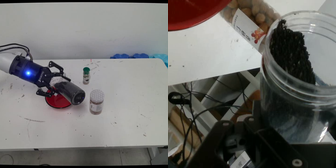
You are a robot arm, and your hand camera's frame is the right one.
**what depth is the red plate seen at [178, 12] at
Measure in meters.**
Its depth is about 0.210m.

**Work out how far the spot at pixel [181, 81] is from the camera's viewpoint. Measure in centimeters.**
About 41.1cm from the camera.

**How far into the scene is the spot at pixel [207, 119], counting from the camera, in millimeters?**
843mm or so.

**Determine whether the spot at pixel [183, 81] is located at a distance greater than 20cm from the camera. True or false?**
true

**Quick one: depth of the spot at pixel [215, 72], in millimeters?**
It's roughly 492mm from the lens.

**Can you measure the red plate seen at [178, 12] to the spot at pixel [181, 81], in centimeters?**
Just about 21.9cm.

